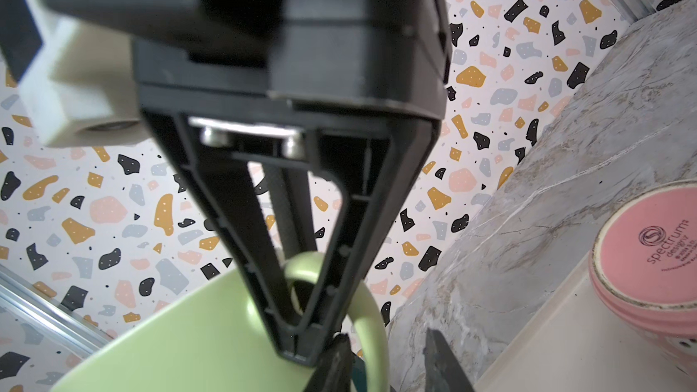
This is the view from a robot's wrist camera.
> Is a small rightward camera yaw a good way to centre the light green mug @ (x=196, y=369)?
No.
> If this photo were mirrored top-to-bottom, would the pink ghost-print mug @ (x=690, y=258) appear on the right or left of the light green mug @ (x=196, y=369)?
Right.
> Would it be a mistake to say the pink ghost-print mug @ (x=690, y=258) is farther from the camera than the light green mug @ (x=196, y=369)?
No.
